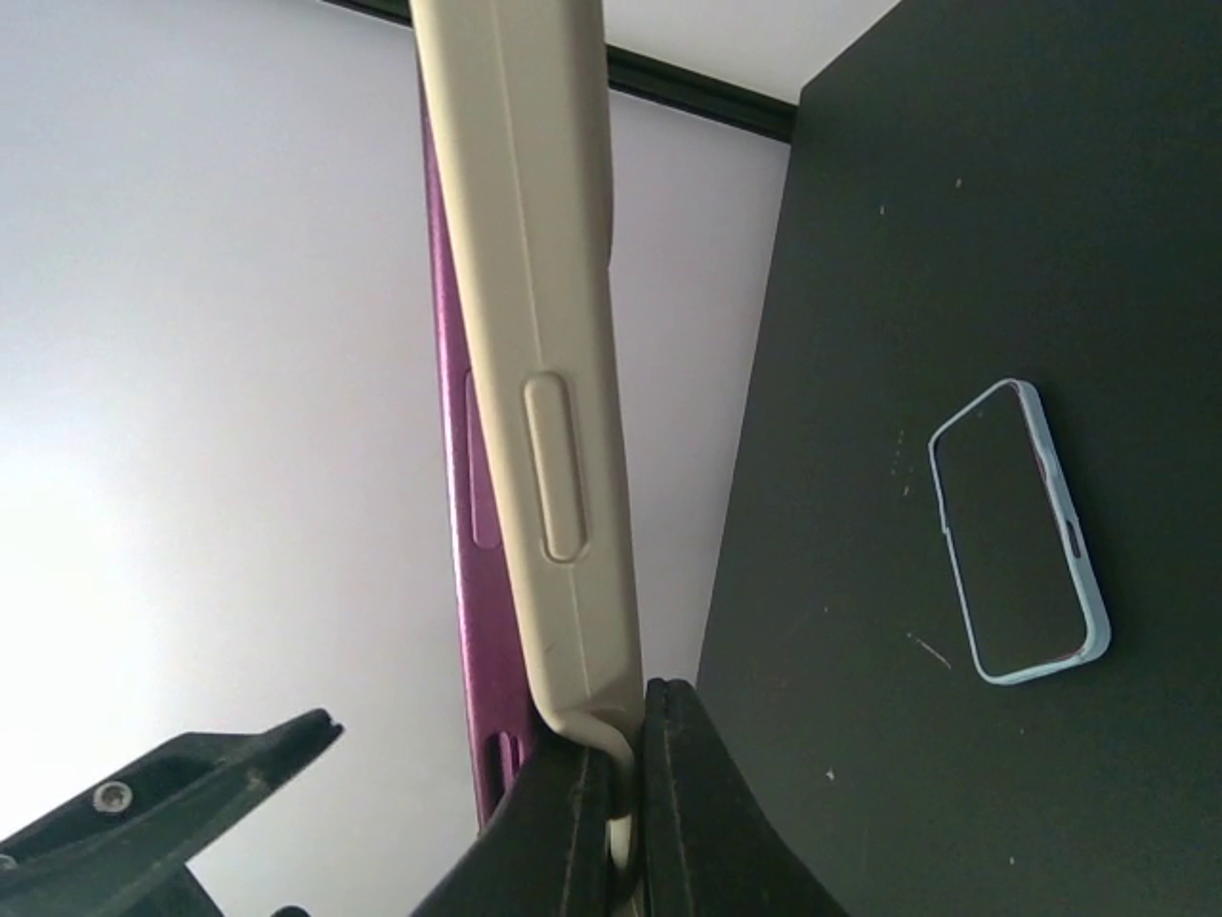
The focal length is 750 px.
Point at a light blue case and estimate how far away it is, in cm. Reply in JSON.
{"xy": [1096, 640], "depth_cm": 32.5}
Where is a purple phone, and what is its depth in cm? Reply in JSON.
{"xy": [503, 721], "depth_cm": 8.0}
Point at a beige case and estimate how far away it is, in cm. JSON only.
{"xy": [516, 71], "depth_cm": 5.0}
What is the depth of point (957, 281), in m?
0.472
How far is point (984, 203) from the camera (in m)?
0.459
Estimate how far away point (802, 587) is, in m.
0.589
